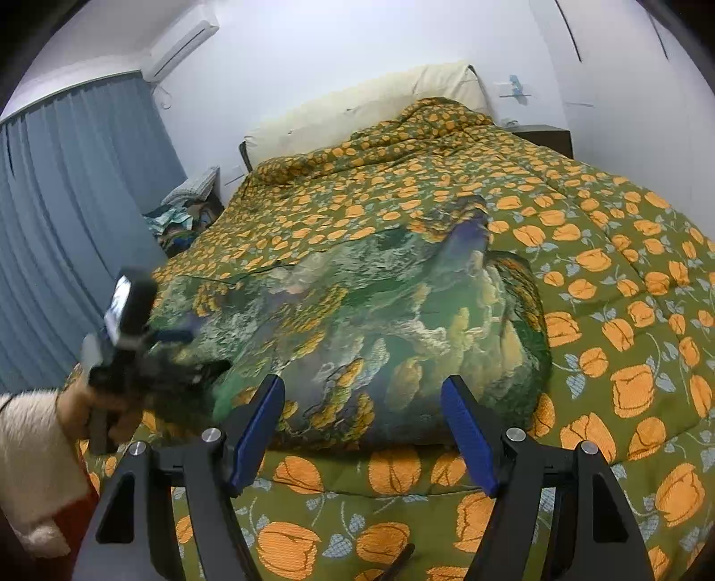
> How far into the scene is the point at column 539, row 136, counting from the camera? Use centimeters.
In this image, the depth of the point at column 539, row 136 is roughly 107.6 cm.
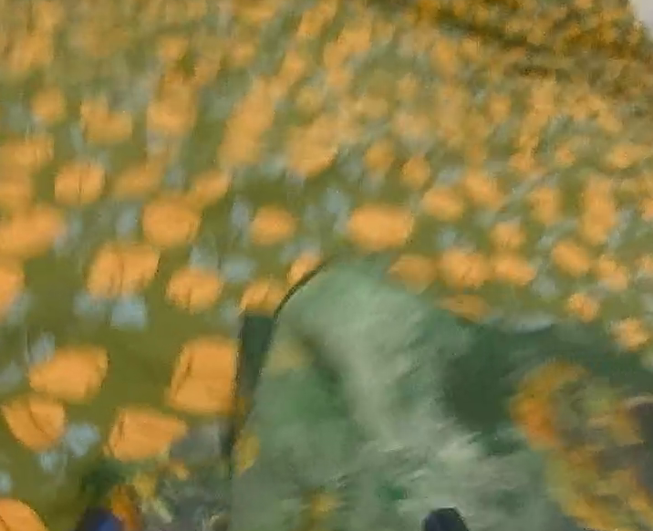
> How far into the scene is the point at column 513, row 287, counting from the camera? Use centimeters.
In this image, the depth of the point at column 513, row 287 is roughly 38.9 cm.
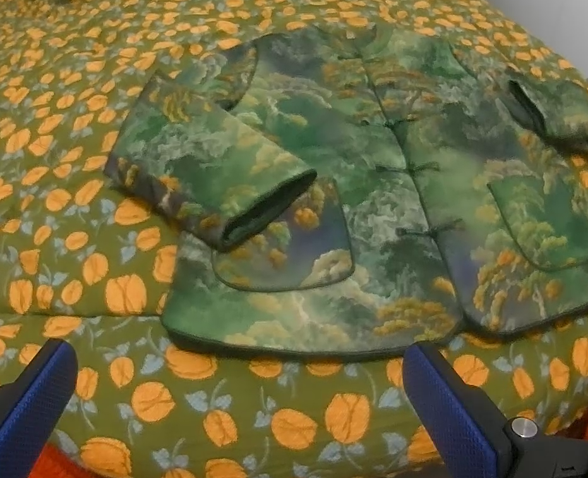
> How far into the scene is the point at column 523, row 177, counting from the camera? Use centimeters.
In this image, the depth of the point at column 523, row 177 is roughly 45.5 cm.
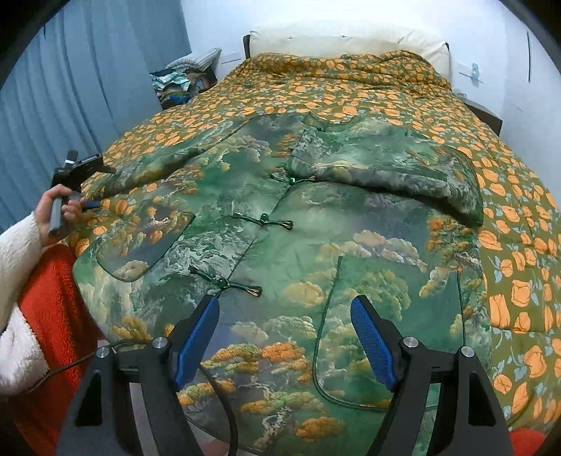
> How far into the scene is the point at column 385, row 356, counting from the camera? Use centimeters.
In this image, the depth of the point at column 385, row 356 is roughly 6.8 cm.
